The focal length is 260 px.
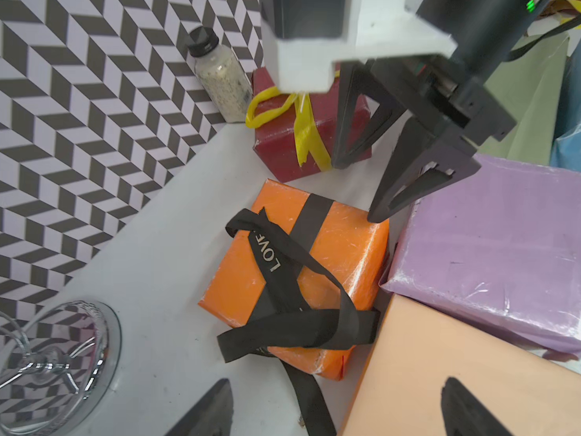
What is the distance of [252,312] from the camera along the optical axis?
23.0cm

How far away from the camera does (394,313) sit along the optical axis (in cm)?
20.0

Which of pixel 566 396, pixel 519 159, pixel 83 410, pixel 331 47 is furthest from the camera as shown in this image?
pixel 83 410

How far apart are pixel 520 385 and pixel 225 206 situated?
360 millimetres

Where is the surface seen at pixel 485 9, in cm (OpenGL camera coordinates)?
(9.4, 9.4, -12.1)

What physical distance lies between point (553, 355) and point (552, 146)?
6.92 inches

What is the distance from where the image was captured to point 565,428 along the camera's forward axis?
0.467 ft

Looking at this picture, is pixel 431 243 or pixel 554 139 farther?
pixel 554 139

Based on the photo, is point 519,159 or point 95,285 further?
point 95,285

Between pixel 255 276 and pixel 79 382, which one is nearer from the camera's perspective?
pixel 255 276

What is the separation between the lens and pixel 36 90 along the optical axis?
336mm

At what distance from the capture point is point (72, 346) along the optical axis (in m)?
0.343

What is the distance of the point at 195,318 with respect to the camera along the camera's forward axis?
12.92 inches

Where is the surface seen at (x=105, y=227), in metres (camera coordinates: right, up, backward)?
(-0.285, -0.015, -0.444)

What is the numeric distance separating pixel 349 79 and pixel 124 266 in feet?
1.275

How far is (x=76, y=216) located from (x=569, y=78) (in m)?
0.628

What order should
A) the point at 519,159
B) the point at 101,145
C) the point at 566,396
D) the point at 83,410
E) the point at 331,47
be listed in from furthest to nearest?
the point at 101,145, the point at 83,410, the point at 519,159, the point at 566,396, the point at 331,47

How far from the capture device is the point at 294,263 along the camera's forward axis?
23.2 centimetres

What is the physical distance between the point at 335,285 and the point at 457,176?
115 mm

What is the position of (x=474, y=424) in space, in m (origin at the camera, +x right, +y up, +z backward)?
(0.048, -0.051, -0.062)

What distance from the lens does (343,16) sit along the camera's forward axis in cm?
10.8

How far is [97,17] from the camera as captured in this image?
343 mm

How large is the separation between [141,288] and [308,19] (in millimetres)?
378
